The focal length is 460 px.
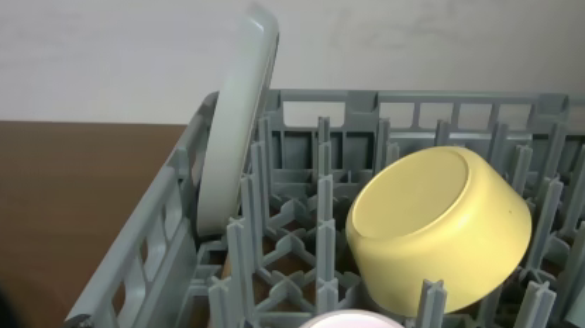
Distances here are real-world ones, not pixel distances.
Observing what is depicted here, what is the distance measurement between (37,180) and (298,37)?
0.353m

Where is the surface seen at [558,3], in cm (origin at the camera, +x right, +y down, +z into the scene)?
(34.0, -20.5, 56.5)

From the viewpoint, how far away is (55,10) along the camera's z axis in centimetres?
59.9

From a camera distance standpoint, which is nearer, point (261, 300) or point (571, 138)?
point (261, 300)

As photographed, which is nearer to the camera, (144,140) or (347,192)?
(347,192)

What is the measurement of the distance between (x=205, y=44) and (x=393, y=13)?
0.815 feet

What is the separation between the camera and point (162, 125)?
0.656 m

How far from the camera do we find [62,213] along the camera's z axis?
1.516ft

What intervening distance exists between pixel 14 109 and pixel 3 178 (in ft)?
0.589

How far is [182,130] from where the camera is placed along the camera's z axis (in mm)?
644

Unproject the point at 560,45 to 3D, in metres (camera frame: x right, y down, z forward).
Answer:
(0.357, -0.158, 0.588)

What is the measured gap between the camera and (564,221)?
37.8 cm

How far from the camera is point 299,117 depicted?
0.634 metres

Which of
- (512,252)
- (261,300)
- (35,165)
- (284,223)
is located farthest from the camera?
(35,165)

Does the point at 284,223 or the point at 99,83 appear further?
the point at 99,83

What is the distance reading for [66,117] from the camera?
0.667 metres

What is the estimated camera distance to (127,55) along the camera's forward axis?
2.037ft

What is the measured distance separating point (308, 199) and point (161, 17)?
1.066ft

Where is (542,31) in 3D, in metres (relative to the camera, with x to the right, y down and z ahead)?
(0.328, -0.174, 0.582)

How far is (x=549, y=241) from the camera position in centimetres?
36.1

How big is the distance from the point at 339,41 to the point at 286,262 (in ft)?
1.125

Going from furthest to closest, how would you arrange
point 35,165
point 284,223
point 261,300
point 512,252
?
1. point 35,165
2. point 284,223
3. point 261,300
4. point 512,252

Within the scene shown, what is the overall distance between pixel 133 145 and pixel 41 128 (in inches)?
6.30
